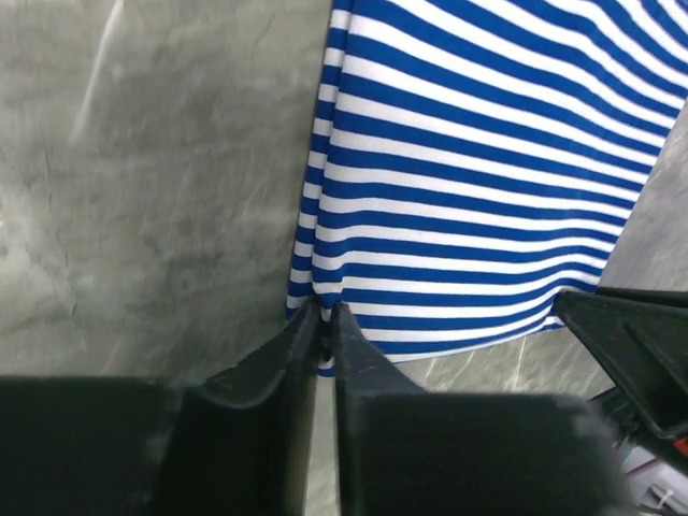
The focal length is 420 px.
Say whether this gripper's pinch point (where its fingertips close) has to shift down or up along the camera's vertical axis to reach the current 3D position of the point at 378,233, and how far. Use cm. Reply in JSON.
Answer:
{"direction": "up", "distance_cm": 2.7}

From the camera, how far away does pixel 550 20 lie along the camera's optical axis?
0.485 ft

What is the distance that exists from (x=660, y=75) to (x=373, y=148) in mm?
163

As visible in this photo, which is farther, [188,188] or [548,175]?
[548,175]

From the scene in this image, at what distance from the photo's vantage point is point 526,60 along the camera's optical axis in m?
0.150

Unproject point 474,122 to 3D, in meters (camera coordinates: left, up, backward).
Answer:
(-0.047, 0.050, -0.150)

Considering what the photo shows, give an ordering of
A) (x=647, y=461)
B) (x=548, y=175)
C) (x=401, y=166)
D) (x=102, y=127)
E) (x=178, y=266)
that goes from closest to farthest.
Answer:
(x=102, y=127), (x=178, y=266), (x=401, y=166), (x=548, y=175), (x=647, y=461)

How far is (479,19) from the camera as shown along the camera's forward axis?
0.134 m

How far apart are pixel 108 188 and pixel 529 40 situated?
14.5cm

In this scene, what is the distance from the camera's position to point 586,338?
22.5 cm

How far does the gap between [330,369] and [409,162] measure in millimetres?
83

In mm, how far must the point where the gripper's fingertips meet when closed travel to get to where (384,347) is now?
38

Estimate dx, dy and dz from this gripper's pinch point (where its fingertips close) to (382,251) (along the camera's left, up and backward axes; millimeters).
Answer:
(-20, 21, -5)

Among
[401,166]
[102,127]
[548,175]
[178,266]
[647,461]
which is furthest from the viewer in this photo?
[647,461]

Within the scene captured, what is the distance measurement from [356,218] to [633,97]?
0.154 metres

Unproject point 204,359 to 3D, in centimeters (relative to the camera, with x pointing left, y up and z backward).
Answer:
(4.5, -3.2, -13.8)

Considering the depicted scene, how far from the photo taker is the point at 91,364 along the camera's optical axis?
119mm

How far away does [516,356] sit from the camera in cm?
25.5

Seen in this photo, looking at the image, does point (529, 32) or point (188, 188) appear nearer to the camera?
point (188, 188)

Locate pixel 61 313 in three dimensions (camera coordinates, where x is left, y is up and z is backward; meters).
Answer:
(0.074, -0.014, -0.109)

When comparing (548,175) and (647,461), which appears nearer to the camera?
(548,175)

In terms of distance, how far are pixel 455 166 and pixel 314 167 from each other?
0.056 meters

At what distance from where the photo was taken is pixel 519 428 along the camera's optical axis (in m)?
0.032

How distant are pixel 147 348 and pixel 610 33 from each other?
0.208 m

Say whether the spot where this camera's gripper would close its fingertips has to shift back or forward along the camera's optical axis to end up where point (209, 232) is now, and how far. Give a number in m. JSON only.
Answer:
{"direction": "back", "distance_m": 0.027}

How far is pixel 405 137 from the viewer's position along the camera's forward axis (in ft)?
0.454

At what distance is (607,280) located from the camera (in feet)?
0.937
